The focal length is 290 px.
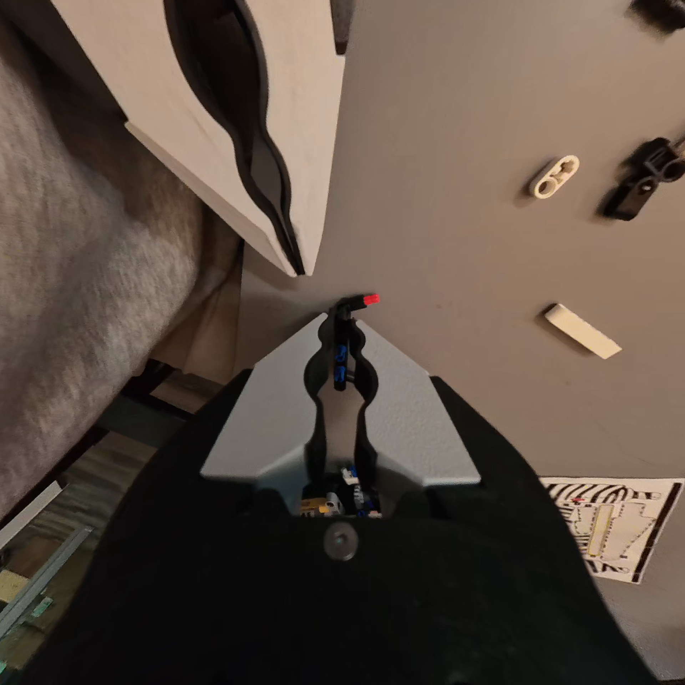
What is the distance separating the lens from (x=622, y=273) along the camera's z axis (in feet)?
0.419

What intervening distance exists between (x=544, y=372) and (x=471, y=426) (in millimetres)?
118

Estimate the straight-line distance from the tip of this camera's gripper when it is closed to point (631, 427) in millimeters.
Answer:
182

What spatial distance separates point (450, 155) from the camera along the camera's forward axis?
0.118 meters

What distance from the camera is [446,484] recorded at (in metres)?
0.063

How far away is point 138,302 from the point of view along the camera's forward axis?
16.5 cm

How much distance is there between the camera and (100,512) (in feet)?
8.739

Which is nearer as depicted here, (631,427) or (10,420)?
(10,420)

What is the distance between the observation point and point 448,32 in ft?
0.327

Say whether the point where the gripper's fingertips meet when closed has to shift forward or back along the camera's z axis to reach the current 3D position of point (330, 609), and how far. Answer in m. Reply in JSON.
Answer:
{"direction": "back", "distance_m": 0.110}

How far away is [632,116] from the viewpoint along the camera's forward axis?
101 millimetres

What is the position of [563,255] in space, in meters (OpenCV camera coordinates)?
(0.099, -0.039, 0.129)

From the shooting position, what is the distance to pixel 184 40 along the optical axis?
0.072 meters

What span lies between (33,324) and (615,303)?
0.244m

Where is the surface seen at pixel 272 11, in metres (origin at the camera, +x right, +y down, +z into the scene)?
(-0.016, -0.076, 0.066)

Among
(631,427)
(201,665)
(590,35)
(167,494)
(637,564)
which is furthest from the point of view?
(637,564)

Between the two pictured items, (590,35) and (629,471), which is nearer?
(590,35)

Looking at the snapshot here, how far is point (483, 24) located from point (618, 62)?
0.152 ft

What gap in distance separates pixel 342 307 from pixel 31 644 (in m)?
5.176

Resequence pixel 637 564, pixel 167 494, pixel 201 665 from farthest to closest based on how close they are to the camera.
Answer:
pixel 637 564
pixel 167 494
pixel 201 665

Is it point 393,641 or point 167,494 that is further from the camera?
point 167,494

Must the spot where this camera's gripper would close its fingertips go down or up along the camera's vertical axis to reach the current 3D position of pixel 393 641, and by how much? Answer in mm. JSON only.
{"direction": "down", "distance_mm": 56}

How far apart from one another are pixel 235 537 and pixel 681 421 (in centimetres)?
23.5

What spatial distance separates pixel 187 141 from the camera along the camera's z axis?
0.078 meters

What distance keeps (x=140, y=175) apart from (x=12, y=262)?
79 millimetres

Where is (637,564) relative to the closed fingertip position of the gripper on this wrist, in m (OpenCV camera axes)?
(0.243, 0.197, 0.084)

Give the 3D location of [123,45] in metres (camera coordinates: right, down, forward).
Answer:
(-0.050, -0.068, 0.065)
